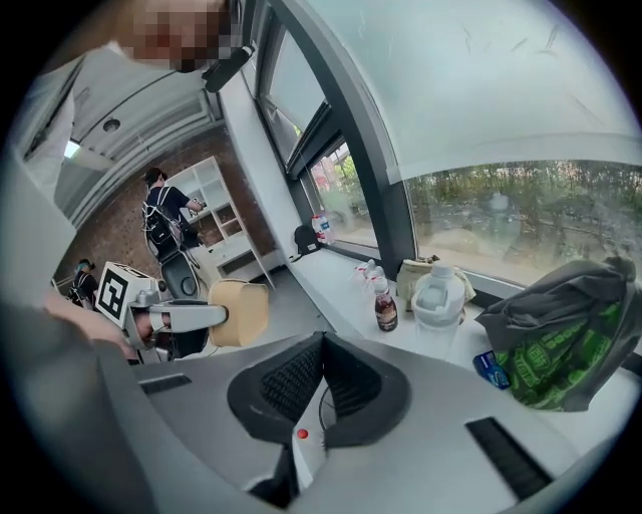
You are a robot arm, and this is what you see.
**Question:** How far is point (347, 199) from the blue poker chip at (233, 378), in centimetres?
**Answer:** There isn't a blue poker chip in this view.

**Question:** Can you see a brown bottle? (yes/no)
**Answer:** yes

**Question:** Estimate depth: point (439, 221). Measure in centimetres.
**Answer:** about 41.6 cm

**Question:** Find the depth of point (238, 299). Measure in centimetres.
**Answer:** about 19.5 cm

